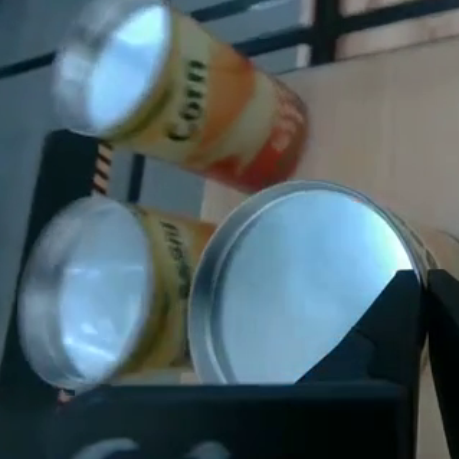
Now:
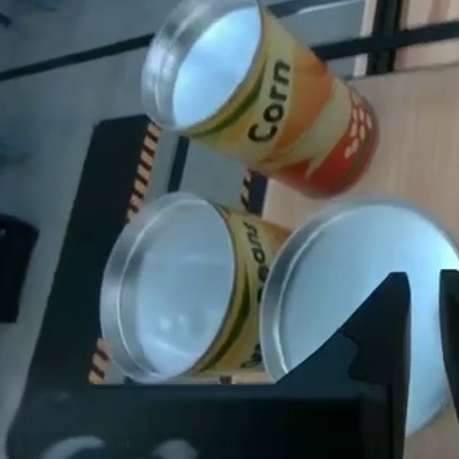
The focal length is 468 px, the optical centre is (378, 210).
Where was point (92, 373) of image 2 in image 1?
[62, 393]
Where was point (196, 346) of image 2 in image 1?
[120, 348]
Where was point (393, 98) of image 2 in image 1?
[322, 89]
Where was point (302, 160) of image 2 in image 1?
[230, 156]
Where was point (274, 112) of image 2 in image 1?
[192, 111]
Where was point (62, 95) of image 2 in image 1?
[8, 108]
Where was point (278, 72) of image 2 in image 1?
[192, 71]
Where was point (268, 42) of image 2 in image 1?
[178, 41]
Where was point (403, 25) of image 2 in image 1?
[344, 11]
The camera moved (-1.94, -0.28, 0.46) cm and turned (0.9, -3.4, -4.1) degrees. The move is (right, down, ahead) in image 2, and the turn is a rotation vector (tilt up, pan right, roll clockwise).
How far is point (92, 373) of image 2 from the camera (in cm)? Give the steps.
Same point in image 1: (62, 393)
Lens distortion: small
With the camera's turn undone = (62, 393) rotated by (-0.9, 3.4, 4.1) degrees = (87, 373)
Disparity in x = 87 - 92 = -5 px, too small to triangulate
Depth: about 177.1 cm
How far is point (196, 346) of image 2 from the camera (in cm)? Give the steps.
Same point in image 1: (120, 348)
Lens distortion: small
With the camera's turn undone = (120, 348) rotated by (-0.9, 3.4, 4.1) degrees = (145, 334)
Disparity in x = 145 - 196 = -51 px
Pixels from centre = 145 - 378 = -233 px
Depth = (focal length * move right - pixels from centre * move ahead) / disparity = (468 * (-1.94) - (-233) * 0.46) / (-51) = (-907.92 - (-107.18)) / (-51) = -800.74 / (-51) = 15.7 cm
